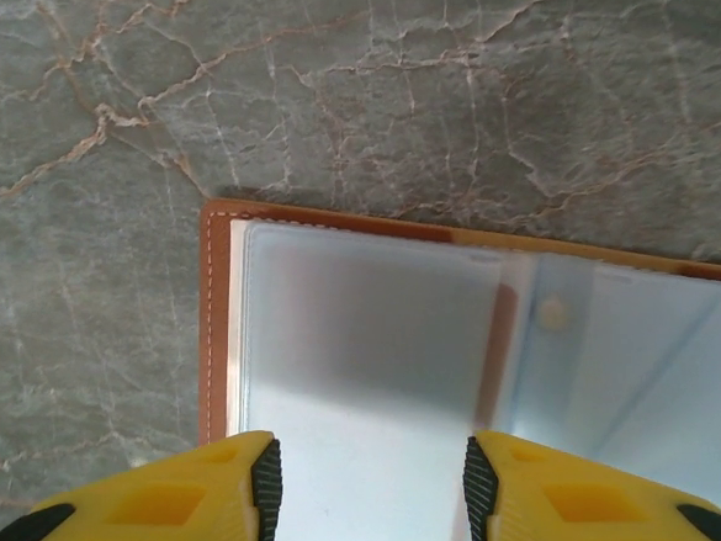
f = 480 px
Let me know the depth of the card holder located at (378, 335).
11.1 cm
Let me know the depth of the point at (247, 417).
12.4 cm
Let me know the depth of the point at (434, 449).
11.4 cm
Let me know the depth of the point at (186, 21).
10.7 cm
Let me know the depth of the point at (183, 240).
12.1 cm
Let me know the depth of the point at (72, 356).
14.0 cm
